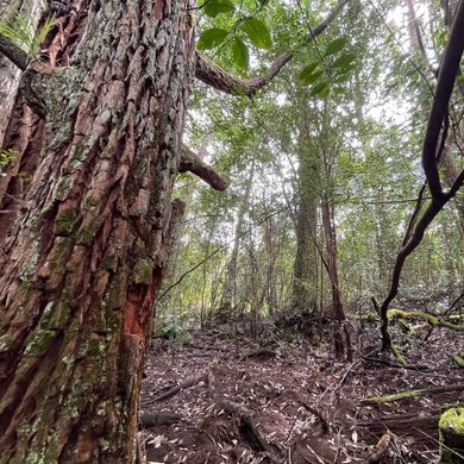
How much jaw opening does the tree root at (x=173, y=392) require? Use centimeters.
Approx. 7cm.
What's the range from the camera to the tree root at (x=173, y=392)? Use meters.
Approx. 2.73m.
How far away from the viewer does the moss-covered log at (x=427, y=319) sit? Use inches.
Approx. 173in.
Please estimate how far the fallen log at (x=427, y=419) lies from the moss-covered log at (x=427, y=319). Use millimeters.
Approx. 2571mm.
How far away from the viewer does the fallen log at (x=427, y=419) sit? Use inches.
Approx. 80in.
